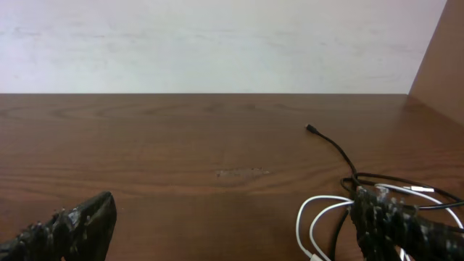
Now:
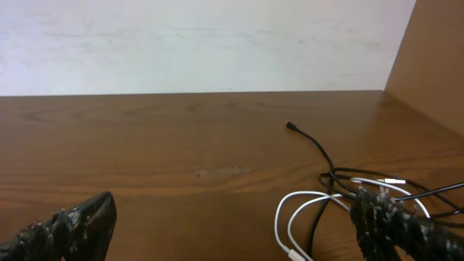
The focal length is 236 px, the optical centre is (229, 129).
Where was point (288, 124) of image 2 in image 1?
[309, 127]
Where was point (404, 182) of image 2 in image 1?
[433, 190]
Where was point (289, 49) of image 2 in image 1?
[310, 51]
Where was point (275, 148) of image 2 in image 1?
[295, 151]
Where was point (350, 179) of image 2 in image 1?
[374, 185]
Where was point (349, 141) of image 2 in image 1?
[372, 145]
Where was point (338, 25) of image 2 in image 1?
[362, 26]
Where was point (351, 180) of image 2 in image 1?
[376, 186]
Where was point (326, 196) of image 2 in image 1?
[349, 201]
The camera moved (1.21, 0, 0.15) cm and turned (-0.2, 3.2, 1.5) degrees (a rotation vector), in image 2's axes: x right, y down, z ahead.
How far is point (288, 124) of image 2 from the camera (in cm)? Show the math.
Same point in image 1: (309, 127)
Lens distortion: small
Without the rotation = (309, 127) rotated by (0.2, -3.2, -1.5) degrees = (294, 124)
Disparity in x = 294 - 288 = 6 px, too small to triangulate
Depth by eye ≈ 48.9 cm
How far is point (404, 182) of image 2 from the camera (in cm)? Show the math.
Same point in image 1: (433, 190)
Lens distortion: small
Without the rotation = (433, 190) rotated by (0.2, -3.2, -1.5) degrees = (412, 181)
Disparity in x = 412 - 404 = 8 px, too small to triangulate
Depth by eye ≈ 35.5 cm
